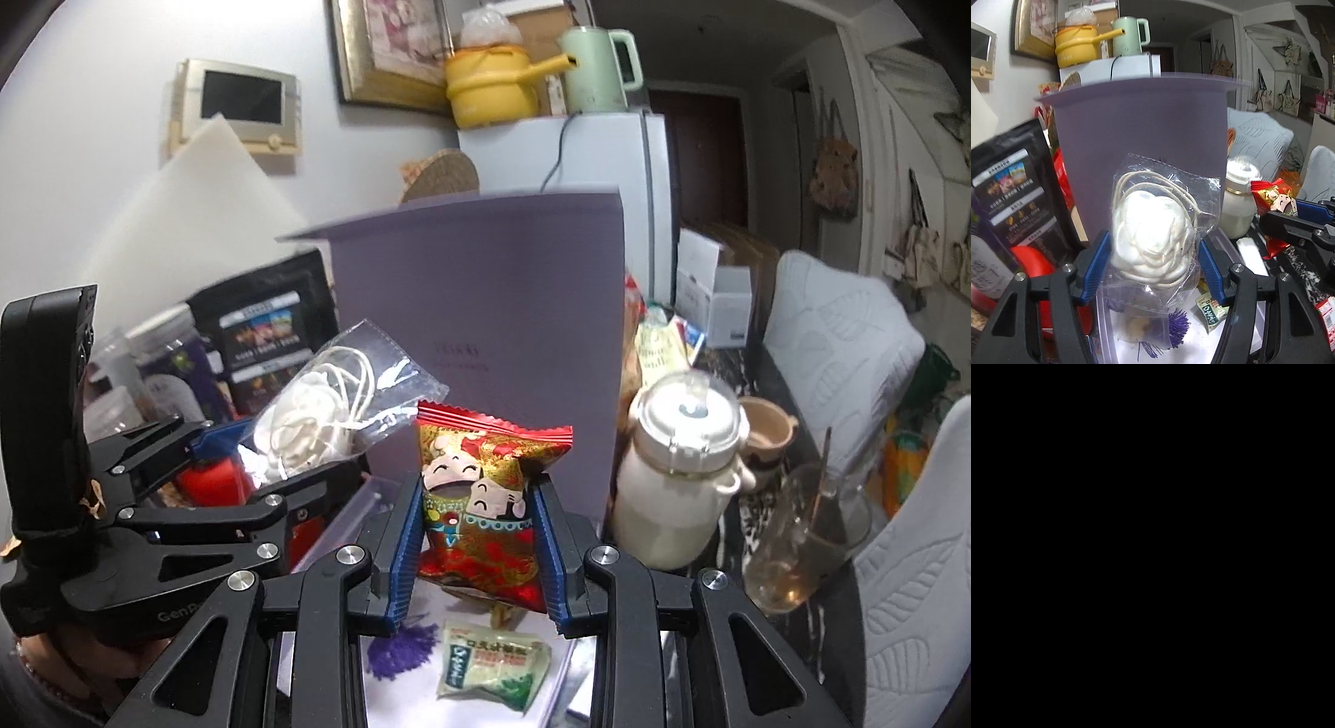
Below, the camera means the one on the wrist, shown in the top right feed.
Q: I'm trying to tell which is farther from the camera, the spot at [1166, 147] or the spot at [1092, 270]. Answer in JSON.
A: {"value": "spot at [1166, 147]"}
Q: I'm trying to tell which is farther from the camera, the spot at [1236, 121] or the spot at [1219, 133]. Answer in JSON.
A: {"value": "spot at [1236, 121]"}
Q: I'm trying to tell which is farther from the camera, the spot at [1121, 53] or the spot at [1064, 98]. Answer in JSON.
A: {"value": "spot at [1121, 53]"}
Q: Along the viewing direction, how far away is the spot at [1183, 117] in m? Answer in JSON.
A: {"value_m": 0.197}
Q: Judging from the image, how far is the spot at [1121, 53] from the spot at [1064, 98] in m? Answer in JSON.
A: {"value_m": 0.765}
